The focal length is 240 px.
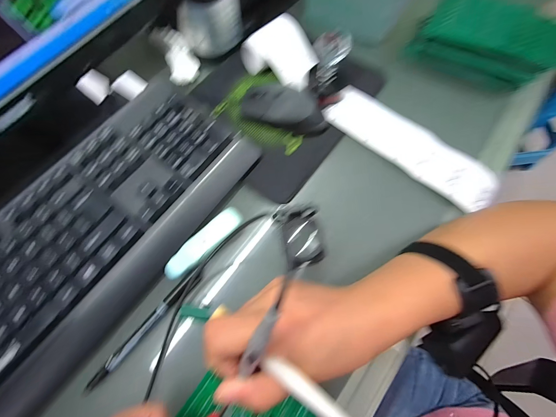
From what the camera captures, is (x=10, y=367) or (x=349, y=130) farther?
(x=349, y=130)

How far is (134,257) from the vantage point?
24.6 centimetres

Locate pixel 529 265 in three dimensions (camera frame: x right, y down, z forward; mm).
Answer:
(201, 45, 191)

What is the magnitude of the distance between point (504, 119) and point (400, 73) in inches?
5.81

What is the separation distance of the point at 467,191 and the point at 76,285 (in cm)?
40.9

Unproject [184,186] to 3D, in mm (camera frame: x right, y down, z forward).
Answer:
(-102, -24, 260)

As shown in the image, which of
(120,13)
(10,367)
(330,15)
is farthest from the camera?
(330,15)

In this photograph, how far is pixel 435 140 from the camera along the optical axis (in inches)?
11.48

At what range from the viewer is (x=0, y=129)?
9.27 inches

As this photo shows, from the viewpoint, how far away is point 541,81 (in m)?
0.309

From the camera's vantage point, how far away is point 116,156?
0.259 m

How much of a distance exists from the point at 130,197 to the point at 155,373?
0.561 ft

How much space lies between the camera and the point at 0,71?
21.5 cm

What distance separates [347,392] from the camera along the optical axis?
21.8cm

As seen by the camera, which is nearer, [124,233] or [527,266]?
[527,266]

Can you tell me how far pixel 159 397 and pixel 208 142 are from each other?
0.831ft

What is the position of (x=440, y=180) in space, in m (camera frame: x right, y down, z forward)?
(0.187, -0.032, 0.277)

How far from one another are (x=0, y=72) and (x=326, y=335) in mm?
352

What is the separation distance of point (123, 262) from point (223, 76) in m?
0.288

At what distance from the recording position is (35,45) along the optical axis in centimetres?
22.7

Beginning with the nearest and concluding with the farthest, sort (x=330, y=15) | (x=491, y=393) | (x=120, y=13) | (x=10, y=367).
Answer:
(x=10, y=367) → (x=120, y=13) → (x=330, y=15) → (x=491, y=393)

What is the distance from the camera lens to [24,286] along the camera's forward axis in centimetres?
21.6

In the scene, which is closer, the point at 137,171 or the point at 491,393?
the point at 137,171
